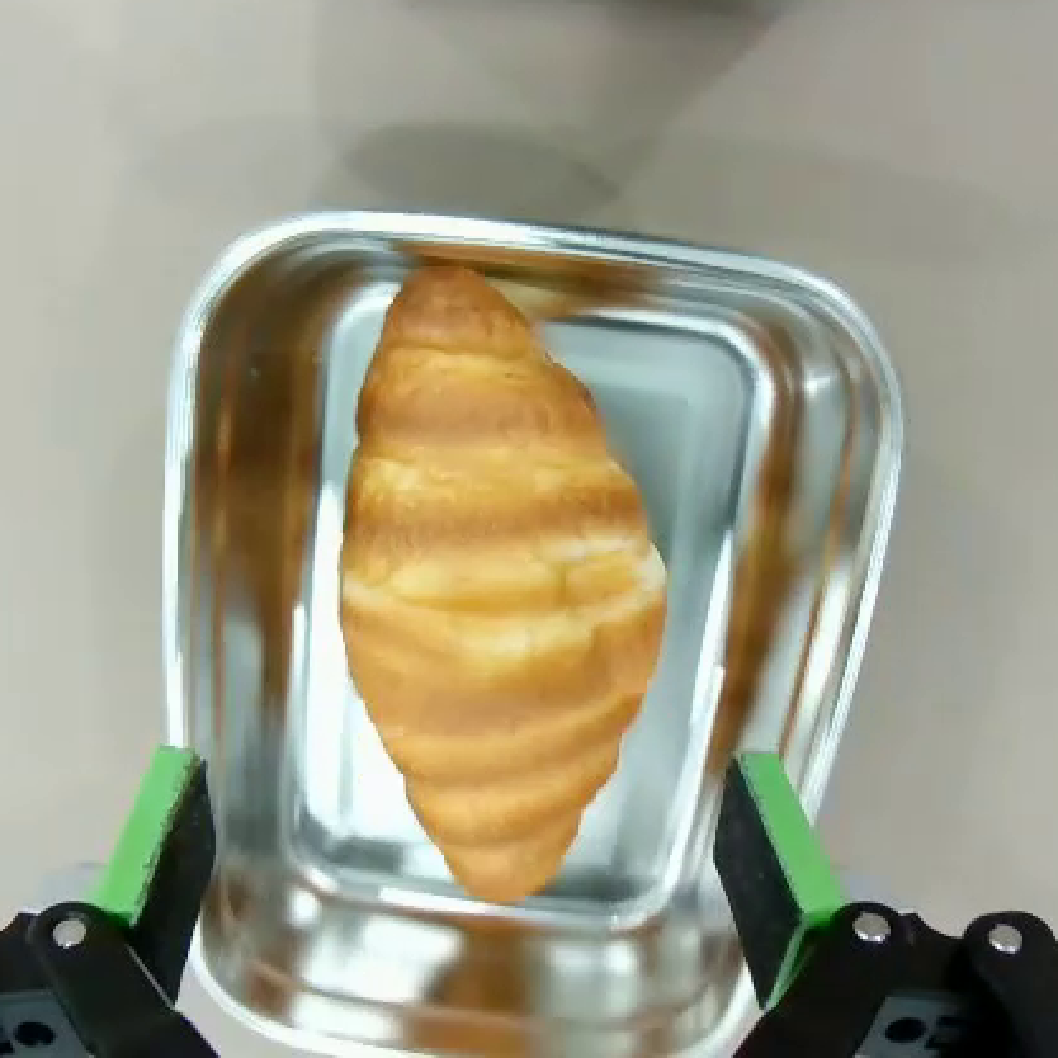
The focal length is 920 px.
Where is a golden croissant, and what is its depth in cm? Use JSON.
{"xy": [501, 579], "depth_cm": 17.3}
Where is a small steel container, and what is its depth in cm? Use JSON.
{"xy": [219, 478], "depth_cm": 17.3}
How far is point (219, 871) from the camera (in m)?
0.191
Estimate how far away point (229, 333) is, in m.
0.161
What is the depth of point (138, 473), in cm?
22.0
